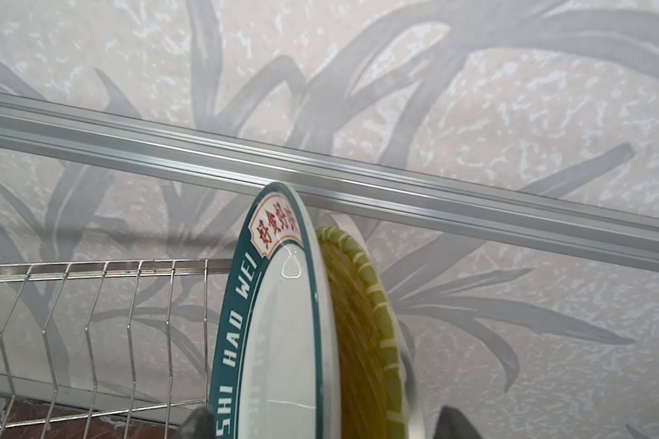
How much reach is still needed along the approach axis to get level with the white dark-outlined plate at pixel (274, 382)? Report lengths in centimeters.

10 cm.

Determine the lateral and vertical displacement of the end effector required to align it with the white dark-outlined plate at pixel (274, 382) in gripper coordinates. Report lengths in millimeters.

25 mm left; 108 mm down.

